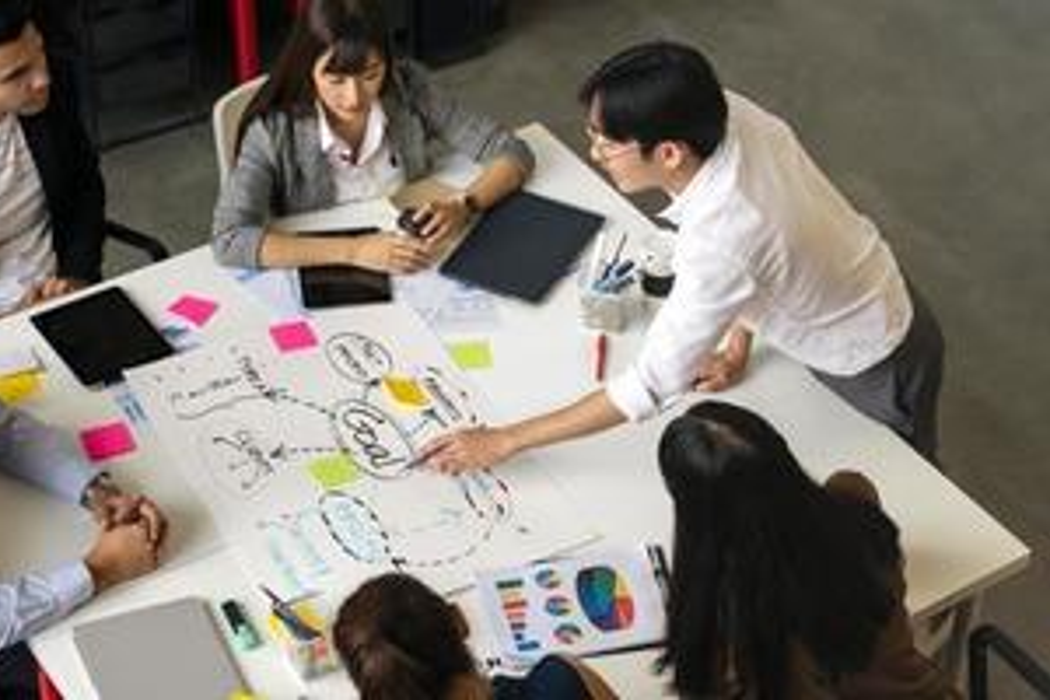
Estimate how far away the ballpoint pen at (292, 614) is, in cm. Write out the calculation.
Opposite edges: (259, 586), (313, 639)
True span parallel to the image plane ~ 9.5 cm
Span in pixels = sqrt((313 - 259)**2 + (639 - 586)**2) = 76 px
Focal length ~ 2310 px
Depth = focal length * true span / span in pixels = 2310 * 9.5 / 76 = 288.8 cm
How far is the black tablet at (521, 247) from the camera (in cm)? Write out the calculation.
Opposite edges: (438, 271), (605, 218)
True span parallel to the image plane ~ 26.9 cm
Span in pixels = sqrt((605 - 438)**2 + (271 - 218)**2) = 175 px
Depth = focal length * true span / span in pixels = 2310 * 26.9 / 175 = 355.1 cm
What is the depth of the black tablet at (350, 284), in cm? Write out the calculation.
Opposite edges: (299, 288), (391, 282)
True span parallel to the image plane ~ 13.6 cm
Span in pixels = sqrt((391 - 299)**2 + (288 - 282)**2) = 92 px
Depth = focal length * true span / span in pixels = 2310 * 13.6 / 92 = 341.5 cm
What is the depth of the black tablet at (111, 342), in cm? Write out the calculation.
Opposite edges: (30, 317), (176, 351)
True span parallel to the image plane ~ 21.4 cm
Span in pixels = sqrt((176 - 30)**2 + (351 - 317)**2) = 150 px
Depth = focal length * true span / span in pixels = 2310 * 21.4 / 150 = 329.6 cm
